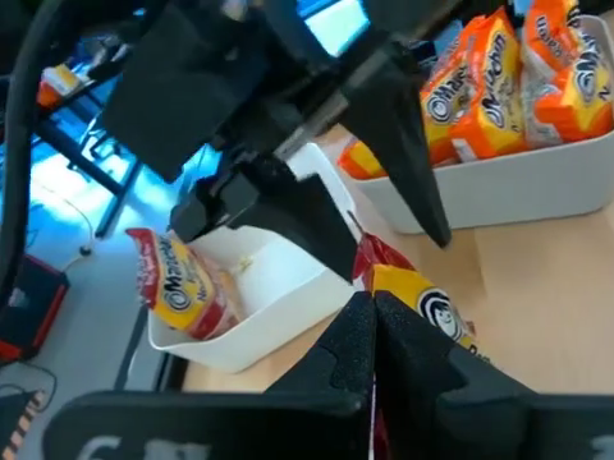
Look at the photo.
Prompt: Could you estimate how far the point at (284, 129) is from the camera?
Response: around 17.6 centimetres

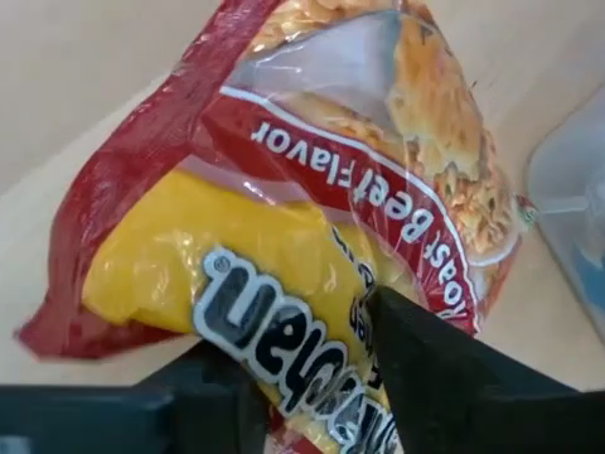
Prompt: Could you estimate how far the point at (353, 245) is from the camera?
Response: around 9.3 centimetres

